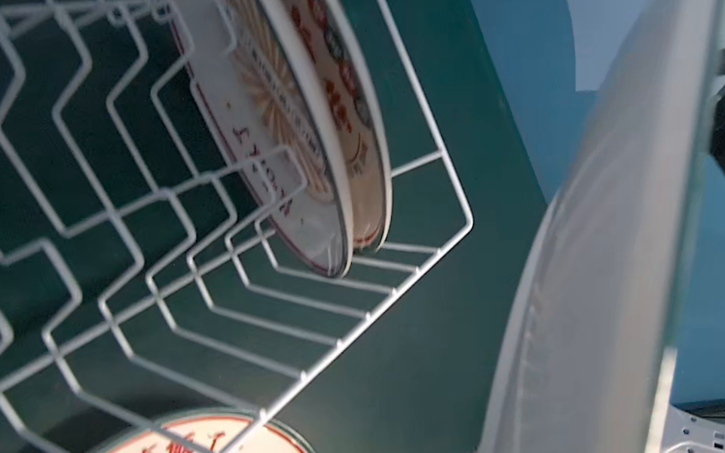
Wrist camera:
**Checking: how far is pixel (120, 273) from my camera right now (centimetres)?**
32.1 centimeters

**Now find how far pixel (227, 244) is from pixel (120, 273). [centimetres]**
6.2 centimeters

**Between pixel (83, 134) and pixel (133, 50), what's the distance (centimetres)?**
5.7 centimeters

